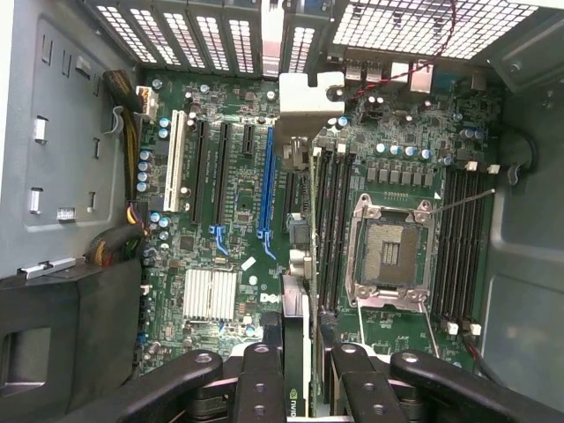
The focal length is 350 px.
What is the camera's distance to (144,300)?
30.4cm

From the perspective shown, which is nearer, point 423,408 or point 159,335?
point 423,408

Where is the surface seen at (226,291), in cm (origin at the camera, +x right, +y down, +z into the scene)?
(-4.7, 6.6, 30.4)

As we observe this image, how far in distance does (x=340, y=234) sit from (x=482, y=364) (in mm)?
170

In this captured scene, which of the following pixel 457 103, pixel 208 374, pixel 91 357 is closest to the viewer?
pixel 208 374

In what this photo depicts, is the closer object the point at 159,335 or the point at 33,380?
the point at 33,380

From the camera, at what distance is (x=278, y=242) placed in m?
0.31

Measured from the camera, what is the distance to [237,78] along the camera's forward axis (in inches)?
12.02

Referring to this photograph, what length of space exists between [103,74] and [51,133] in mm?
67

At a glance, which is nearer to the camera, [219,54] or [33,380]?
[33,380]

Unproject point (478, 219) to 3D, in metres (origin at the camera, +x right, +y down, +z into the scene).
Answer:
(0.181, 0.004, 0.314)

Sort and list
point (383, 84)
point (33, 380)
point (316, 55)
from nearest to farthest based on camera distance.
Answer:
point (33, 380) < point (316, 55) < point (383, 84)

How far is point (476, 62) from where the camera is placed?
0.900ft

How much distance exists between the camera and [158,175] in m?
0.30

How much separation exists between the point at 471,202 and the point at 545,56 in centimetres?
12.7

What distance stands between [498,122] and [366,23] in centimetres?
16.8

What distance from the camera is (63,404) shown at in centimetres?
18.9

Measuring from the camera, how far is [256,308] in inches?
12.20

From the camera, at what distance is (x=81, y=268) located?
21.9cm

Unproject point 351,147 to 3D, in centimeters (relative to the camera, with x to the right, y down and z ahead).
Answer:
(6.1, -5.9, 30.1)

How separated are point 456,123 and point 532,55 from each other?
0.09m

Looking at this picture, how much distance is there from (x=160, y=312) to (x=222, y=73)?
0.708 feet

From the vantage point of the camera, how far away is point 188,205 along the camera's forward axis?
30.4 cm
